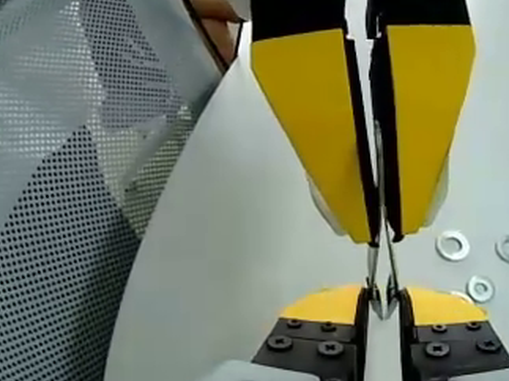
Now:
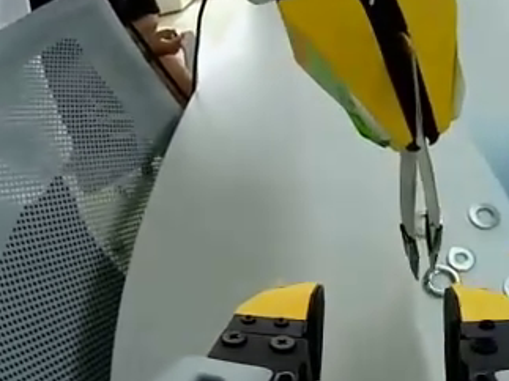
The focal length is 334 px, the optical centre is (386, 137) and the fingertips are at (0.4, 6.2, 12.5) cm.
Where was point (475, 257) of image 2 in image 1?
[494, 289]
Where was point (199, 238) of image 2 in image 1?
[219, 223]
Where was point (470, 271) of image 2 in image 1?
[486, 303]
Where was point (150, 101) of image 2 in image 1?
[190, 60]
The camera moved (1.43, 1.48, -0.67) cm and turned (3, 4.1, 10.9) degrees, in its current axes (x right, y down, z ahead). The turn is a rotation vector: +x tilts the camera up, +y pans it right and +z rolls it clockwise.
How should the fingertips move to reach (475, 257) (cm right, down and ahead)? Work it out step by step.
Match in image 1: (494, 289)
Lens distortion: too large to triangulate
Estimated depth ≈ 16.6 cm
Right of the camera ≈ 4.7 cm
Down from the camera ≈ 6.4 cm
Offset = (right, down, depth) − fingertips = (4.7, 6.4, 16.6) − (0.4, 6.2, 12.5) = (4.3, 0.2, 4.1) cm
Between the fingers? no
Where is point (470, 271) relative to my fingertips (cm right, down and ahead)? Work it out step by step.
Match in image 1: (486, 303)
Lens distortion: too large to triangulate
Estimated depth ≈ 15.9 cm
Right of the camera ≈ 4.3 cm
Down from the camera ≈ 6.9 cm
Offset = (right, down, depth) − fingertips = (4.3, 6.9, 15.9) − (0.4, 6.2, 12.5) = (3.9, 0.7, 3.4) cm
Between the fingers? no
